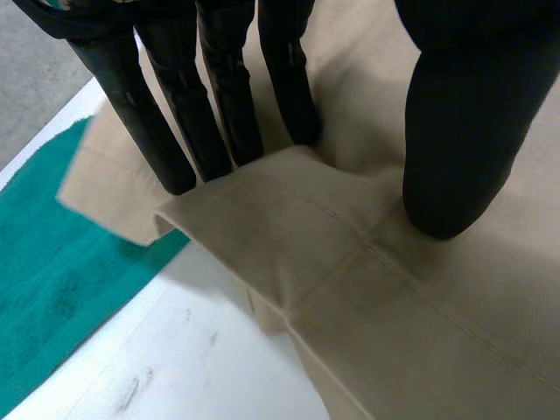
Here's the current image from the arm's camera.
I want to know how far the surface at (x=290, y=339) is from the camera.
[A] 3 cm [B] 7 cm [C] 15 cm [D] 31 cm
C
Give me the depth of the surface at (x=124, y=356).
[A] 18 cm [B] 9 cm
A
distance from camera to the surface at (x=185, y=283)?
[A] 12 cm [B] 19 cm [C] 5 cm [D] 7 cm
B
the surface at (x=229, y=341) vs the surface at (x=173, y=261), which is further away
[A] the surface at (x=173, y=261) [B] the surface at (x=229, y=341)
A
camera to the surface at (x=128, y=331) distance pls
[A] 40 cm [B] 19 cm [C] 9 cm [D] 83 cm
B
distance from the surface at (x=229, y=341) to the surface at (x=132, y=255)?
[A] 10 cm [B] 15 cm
A
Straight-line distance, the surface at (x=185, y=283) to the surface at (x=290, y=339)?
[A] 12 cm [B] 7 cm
B
